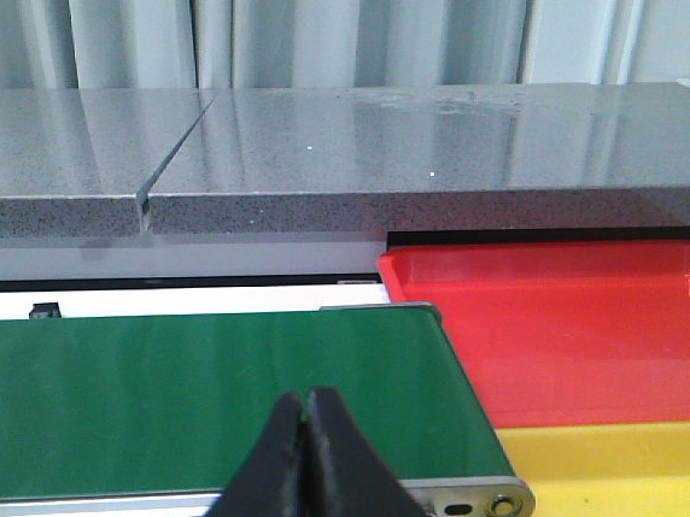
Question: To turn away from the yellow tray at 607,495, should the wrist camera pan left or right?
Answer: Left

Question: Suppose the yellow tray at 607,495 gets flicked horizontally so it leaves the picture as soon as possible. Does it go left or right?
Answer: Right

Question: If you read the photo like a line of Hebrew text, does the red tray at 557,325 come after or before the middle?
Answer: Before

